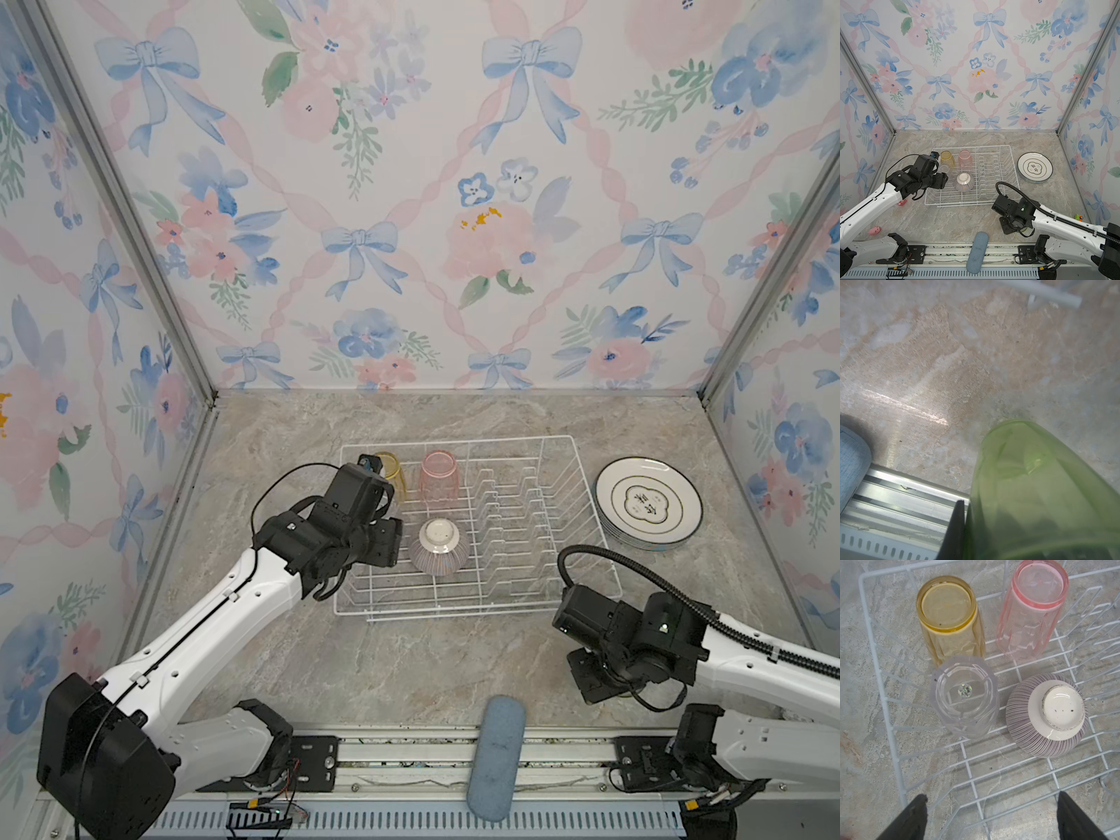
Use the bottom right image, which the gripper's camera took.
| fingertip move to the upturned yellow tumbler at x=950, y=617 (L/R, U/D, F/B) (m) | left 0.04, up 0.09, forward 0.13 |
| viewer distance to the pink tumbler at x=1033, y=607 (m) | 0.18 |
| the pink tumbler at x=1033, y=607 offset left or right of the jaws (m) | right 0.05 |
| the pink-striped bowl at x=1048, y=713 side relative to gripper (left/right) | right |
